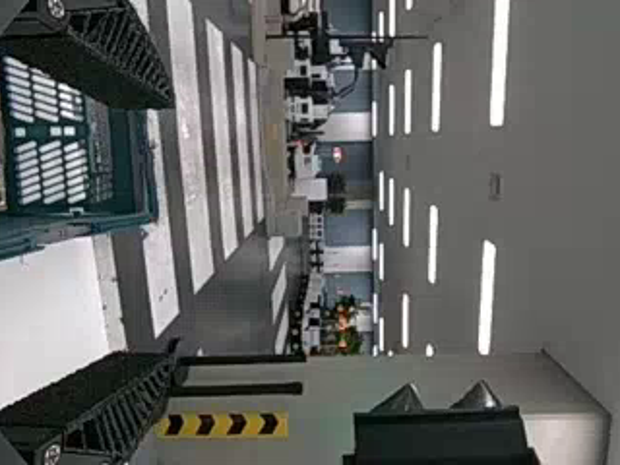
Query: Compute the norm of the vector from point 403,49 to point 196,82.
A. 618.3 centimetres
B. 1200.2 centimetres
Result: A
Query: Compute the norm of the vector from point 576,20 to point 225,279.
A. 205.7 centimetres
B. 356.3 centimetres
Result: B
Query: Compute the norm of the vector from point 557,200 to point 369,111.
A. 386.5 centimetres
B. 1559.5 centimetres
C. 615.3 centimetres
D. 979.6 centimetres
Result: D
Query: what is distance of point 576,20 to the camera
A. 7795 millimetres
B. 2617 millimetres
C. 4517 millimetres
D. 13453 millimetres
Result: B
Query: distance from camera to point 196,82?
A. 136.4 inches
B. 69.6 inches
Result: A
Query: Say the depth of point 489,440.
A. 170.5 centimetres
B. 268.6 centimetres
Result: A
